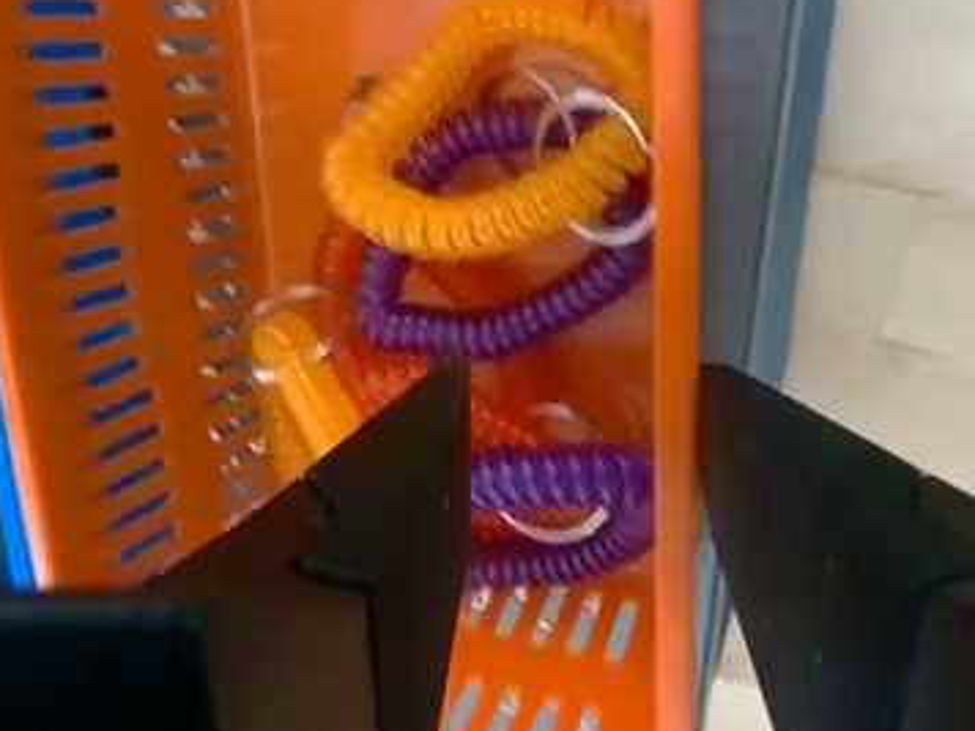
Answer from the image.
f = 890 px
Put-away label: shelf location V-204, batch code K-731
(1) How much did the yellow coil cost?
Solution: I can't tell the price from the photo.
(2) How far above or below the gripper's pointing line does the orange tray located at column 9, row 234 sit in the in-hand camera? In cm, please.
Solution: Up 0.6 cm.
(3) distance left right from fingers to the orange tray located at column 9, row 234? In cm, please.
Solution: Left 9.5 cm.
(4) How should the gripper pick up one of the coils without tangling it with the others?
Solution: Grip one coil and lift slowly.
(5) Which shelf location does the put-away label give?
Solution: The label gives shelf location V-204.
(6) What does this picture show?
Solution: A black two-fingered gripper is reaching over an orange slotted basket that holds yellow, purple and red-orange spiral coils with rings attached.
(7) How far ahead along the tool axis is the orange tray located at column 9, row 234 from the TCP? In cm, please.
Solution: 4.5 cm.
